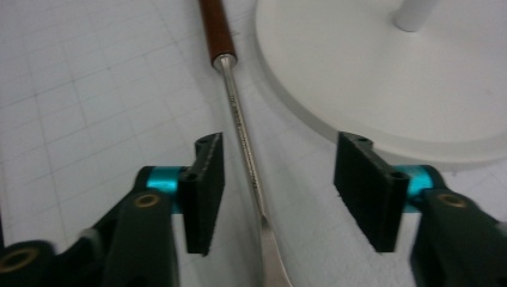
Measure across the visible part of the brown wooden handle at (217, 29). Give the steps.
Actual size ~ 1.5 cm
Edges: (206, 32), (228, 27)
Size in pixels = sqrt((228 - 206)**2 + (32 - 27)**2) = 23 px
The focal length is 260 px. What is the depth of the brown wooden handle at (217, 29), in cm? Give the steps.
Depth = focal length * actual size / size in pixels = 260 * 1.5 / 23 = 17.0 cm
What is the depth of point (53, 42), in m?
0.18
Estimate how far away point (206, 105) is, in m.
0.16
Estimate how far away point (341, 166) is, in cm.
9.6
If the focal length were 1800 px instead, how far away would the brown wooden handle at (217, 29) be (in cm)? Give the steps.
Depth = focal length * actual size / size in pixels = 1800 * 1.5 / 23 = 117.4 cm
